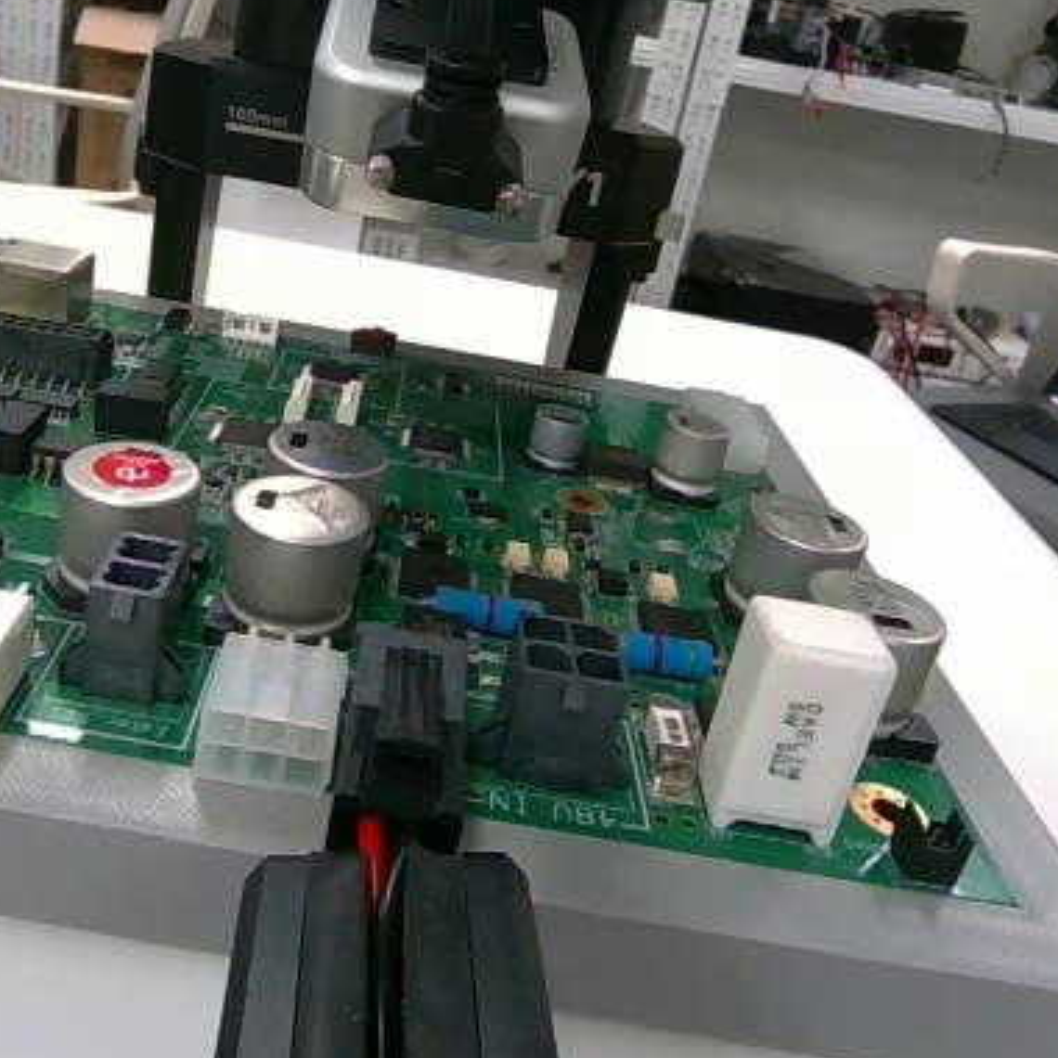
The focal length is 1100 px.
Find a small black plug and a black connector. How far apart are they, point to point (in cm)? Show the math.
Small black plug: at (405, 733), depth: about 11.4 cm
Black connector: at (569, 716), depth: about 11.9 cm
Offset across the image: about 1.8 cm
Depth offset = 11.9 - 11.4 = 0.5 cm
Total distance = sqrt(offset across the image^2 + depth offset^2) = sqrt(1.8^2 + 0.5^2) = 1.9 cm
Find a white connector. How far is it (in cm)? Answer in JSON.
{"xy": [274, 728], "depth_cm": 11.3}
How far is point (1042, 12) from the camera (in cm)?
275.1
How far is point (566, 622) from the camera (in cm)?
12.8
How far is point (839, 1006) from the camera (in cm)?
10.8
